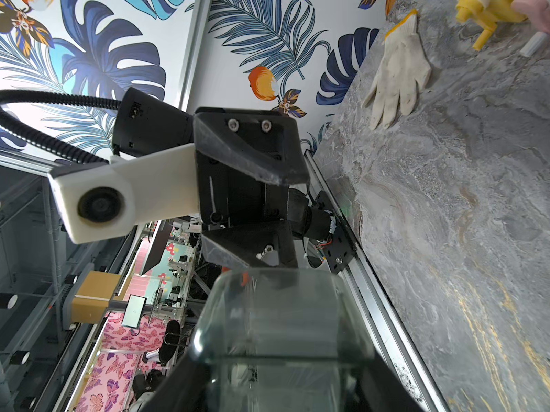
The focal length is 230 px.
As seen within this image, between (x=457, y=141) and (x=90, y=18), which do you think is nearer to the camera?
(x=457, y=141)

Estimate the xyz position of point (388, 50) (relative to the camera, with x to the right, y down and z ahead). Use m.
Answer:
(0.233, -0.299, 0.461)

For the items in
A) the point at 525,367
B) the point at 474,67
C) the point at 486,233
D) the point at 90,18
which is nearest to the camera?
the point at 525,367

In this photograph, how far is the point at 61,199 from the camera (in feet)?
0.41

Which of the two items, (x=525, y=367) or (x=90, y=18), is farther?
(x=90, y=18)

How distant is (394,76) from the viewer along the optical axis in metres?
0.43

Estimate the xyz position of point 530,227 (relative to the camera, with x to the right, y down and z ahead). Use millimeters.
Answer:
(248, 19, 216)

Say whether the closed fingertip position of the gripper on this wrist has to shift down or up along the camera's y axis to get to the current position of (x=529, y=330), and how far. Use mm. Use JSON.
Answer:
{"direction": "down", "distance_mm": 55}

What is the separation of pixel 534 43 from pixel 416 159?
6.47 inches

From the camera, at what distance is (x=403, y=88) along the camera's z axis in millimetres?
407

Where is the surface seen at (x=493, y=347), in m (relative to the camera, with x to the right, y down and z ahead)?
(0.215, 0.130, 0.222)

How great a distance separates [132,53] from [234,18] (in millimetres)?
254

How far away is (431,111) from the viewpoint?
34.9 cm

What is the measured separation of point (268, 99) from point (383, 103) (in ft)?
1.07

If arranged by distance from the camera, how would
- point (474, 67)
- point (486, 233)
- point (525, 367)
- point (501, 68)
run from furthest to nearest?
point (474, 67)
point (501, 68)
point (486, 233)
point (525, 367)

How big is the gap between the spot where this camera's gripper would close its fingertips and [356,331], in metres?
0.04

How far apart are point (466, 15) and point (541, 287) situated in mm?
288

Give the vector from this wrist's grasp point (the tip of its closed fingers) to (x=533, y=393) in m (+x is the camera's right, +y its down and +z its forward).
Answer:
(0.217, 0.100, 0.097)

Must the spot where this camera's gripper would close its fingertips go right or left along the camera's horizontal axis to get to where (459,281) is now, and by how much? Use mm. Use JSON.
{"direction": "right", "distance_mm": 210}

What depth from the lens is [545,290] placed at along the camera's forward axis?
0.20 meters

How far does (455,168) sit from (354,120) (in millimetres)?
286

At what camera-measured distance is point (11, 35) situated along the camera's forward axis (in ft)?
1.67

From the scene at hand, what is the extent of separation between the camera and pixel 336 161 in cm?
57.3

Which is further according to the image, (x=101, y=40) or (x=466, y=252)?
(x=101, y=40)

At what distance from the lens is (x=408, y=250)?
0.33 meters

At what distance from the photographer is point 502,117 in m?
0.26

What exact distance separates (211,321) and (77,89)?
75.5cm
